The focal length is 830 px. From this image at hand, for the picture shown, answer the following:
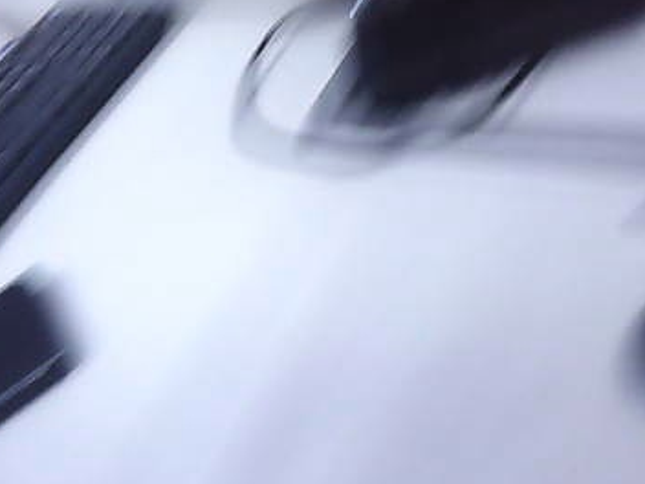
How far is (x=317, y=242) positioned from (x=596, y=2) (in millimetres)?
173

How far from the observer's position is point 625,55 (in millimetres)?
406

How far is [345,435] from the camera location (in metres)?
0.329

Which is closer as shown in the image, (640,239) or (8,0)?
(640,239)

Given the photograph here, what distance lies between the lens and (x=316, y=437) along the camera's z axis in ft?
1.094

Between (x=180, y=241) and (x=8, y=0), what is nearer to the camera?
(x=180, y=241)

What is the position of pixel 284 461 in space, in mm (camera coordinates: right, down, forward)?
(-15, 86, 330)

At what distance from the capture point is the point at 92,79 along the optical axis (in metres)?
0.566

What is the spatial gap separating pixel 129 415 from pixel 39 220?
18.4 cm

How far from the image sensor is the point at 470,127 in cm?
41.0

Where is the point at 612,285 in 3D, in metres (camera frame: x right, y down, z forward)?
(0.110, 0.016, 0.329)

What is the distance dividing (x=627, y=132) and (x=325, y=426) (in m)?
0.181

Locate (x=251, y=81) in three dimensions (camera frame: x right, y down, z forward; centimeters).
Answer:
(-4.4, -10.1, 52.0)

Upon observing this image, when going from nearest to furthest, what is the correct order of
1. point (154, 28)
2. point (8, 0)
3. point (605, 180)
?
1. point (605, 180)
2. point (154, 28)
3. point (8, 0)

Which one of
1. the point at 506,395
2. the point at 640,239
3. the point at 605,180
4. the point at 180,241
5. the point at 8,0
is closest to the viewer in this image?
the point at 506,395

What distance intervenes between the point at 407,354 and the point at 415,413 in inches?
1.06

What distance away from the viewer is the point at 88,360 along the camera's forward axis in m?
0.409

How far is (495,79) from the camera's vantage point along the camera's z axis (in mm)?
426

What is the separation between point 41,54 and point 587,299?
45.9cm

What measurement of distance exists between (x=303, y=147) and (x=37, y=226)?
0.583 feet

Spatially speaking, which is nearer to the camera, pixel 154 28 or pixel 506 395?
pixel 506 395

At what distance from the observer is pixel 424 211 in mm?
392

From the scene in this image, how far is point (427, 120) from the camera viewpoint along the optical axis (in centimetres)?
42.5
